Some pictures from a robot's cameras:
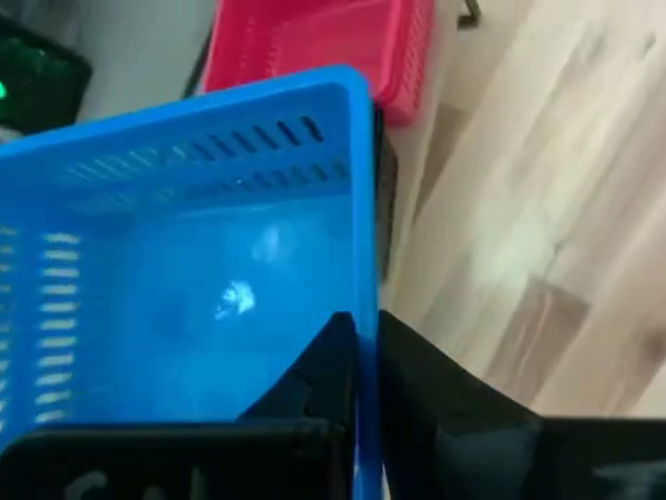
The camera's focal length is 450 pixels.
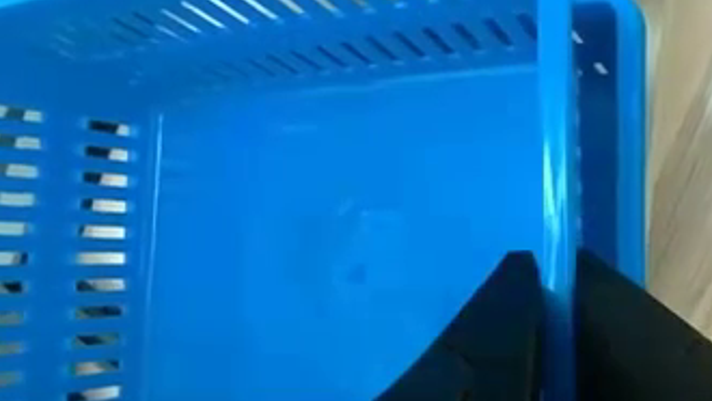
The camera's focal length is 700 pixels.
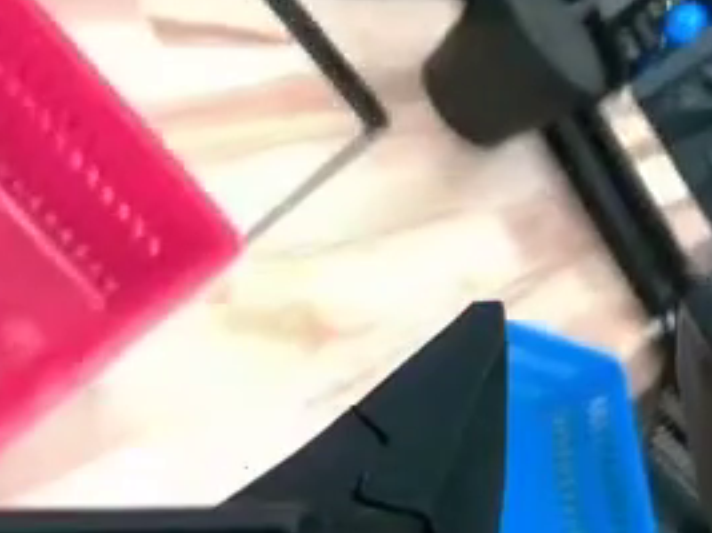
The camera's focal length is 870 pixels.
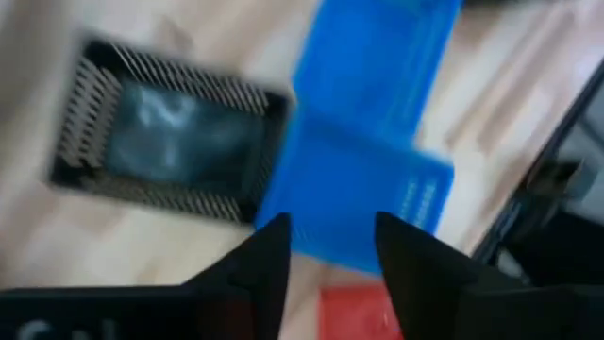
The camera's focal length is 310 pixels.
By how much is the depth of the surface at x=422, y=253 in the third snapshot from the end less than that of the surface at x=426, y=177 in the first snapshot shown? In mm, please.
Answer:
182
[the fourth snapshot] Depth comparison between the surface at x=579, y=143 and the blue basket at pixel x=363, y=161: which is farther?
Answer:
surface at x=579, y=143
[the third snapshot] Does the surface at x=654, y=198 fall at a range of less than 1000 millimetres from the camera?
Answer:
yes
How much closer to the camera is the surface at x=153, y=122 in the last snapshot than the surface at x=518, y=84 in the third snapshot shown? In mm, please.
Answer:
277
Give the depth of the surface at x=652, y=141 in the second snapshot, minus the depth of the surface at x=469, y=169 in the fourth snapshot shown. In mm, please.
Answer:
-108
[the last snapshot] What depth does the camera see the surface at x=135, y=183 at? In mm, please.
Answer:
266
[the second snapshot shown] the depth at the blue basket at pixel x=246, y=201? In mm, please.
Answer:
196
